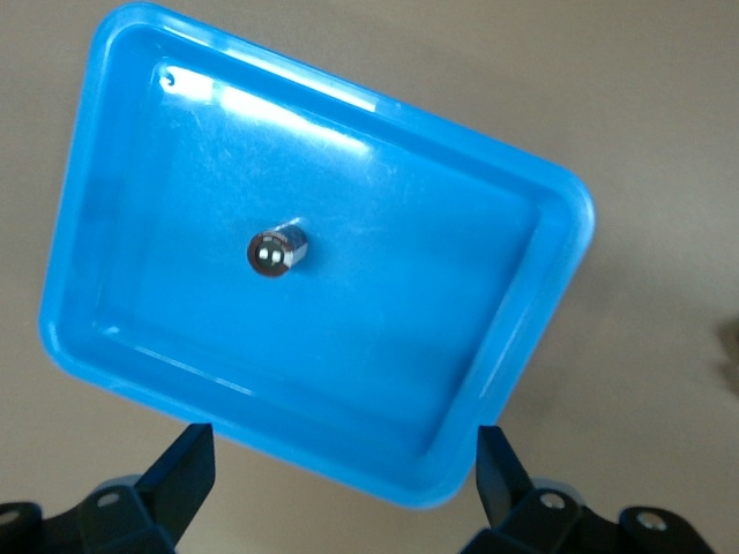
The distance separating the blue tray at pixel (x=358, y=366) from the fingertips is 17.9 centimetres.
